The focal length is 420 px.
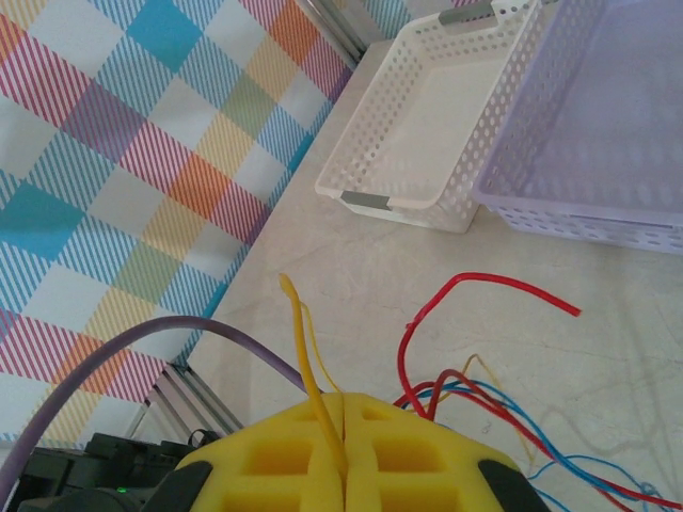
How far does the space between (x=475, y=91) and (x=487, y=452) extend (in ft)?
1.951

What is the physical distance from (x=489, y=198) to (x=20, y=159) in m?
0.609

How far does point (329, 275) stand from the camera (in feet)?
1.964

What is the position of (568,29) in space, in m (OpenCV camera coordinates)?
(0.251, -0.247, 0.449)

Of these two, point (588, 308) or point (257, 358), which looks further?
point (257, 358)

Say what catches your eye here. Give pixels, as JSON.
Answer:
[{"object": "yellow cable", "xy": [300, 333]}]

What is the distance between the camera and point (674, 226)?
0.282 meters

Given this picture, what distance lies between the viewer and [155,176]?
688mm

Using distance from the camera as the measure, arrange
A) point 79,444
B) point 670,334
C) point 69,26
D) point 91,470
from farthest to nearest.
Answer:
point 79,444 → point 69,26 → point 670,334 → point 91,470

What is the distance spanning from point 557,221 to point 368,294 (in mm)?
240

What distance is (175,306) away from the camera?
2.484 ft

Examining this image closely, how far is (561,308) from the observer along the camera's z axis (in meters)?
0.379

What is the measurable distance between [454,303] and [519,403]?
0.122 metres

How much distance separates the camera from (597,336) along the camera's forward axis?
35.2 centimetres

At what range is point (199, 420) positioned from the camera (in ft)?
2.088

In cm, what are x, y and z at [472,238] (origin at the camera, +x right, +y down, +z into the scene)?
(15.4, -2.2, 47.5)

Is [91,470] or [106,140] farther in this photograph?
[106,140]

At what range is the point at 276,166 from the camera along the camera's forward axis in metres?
0.832
